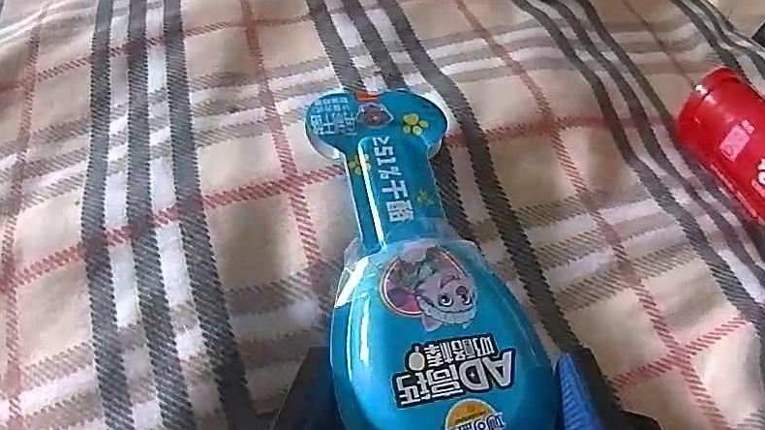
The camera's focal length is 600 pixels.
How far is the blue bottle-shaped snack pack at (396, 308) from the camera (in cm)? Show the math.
Physical span ~ 3.6 cm
Edge pixels: (329, 326), (503, 282)
Span in pixels = sqrt((503 - 329)**2 + (326 - 282)**2) = 179 px
Depth = focal length * physical span / span in pixels = 600 * 3.6 / 179 = 12.1 cm
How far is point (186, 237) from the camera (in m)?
0.127
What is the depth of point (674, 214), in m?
0.164
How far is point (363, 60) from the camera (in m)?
0.181
